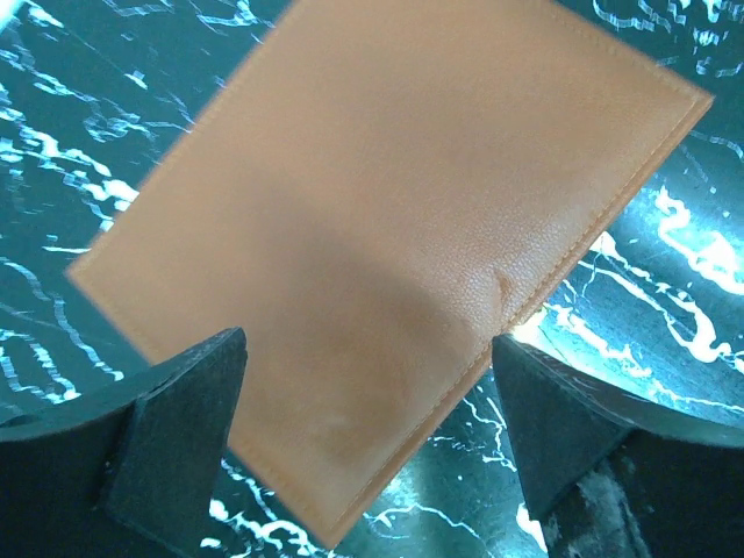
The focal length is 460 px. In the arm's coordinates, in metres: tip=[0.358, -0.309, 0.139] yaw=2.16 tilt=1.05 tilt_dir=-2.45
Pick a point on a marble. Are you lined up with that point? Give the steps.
Marble: pixel (107, 80)
Where the gripper would land if lowered vertically: (404, 352)
Offset right in the image: about -0.214 m
Offset up in the image: about 0.191 m
Image right, in the arm's axes = (cos(yaw), sin(yaw)) = (cos(2.16), sin(2.16)) = (-0.556, 0.831)
Image up, in the arm's axes = (-sin(yaw), cos(yaw)) = (-0.831, -0.556)
Move = offset right * image right + offset up * image up = -0.214 * (-0.556, 0.831) + 0.191 * (-0.831, -0.556) = (-0.040, -0.284) m
New position = tip + move = (0.358, -0.309) + (-0.040, -0.284) = (0.318, -0.593) m
Distance to move = sqrt((-0.040)^2 + (-0.284)^2) = 0.287 m
Lined up (within 0.02 m)? 0.287 >= 0.02, so no
